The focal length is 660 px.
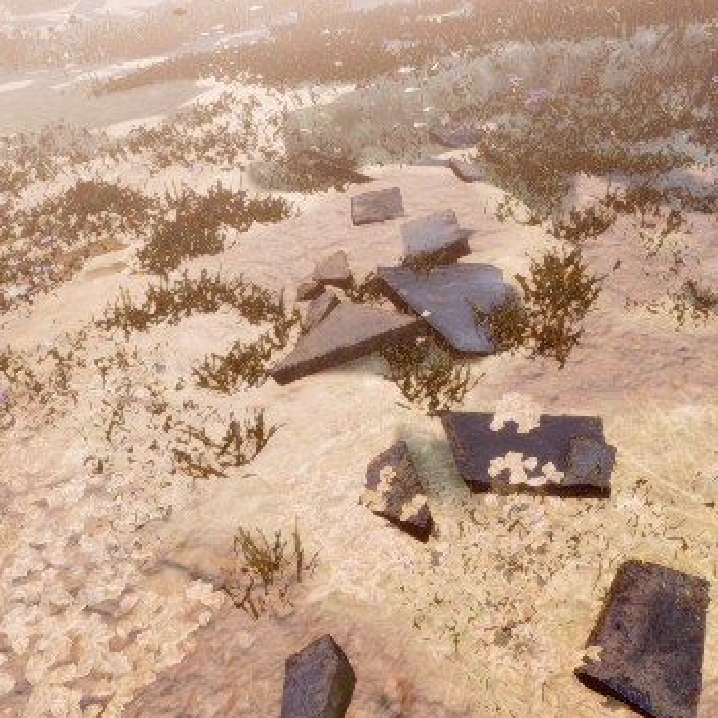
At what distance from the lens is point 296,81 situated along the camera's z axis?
65.4 feet

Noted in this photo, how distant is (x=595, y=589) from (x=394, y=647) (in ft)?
5.31

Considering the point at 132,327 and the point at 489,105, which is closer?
the point at 132,327

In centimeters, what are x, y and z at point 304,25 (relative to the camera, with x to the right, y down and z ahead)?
(-264, -1648, 3076)

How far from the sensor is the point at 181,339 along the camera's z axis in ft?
30.0

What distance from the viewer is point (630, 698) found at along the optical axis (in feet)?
14.8

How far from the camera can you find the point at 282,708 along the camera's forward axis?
5126mm

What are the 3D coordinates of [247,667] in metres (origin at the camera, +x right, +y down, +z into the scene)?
(-0.80, 2.27, 5.44)

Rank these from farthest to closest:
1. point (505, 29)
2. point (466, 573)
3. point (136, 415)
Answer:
point (505, 29) → point (136, 415) → point (466, 573)

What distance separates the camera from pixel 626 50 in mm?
17169

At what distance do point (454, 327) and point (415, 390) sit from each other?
128 centimetres

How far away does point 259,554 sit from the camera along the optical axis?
614 cm

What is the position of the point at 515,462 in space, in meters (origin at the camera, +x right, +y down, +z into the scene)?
(1.54, 0.96, 6.40)

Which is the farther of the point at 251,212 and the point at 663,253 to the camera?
the point at 251,212

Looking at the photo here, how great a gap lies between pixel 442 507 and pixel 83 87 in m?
25.1

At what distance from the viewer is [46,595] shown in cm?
612

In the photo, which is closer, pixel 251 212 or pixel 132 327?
pixel 132 327

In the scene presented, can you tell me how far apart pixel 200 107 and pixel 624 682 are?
60.2ft

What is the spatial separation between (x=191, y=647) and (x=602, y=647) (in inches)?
123

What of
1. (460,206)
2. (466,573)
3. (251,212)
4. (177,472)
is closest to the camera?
(466,573)

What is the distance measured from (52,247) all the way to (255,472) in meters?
7.47

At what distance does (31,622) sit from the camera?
5924mm

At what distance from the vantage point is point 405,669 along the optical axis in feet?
16.9
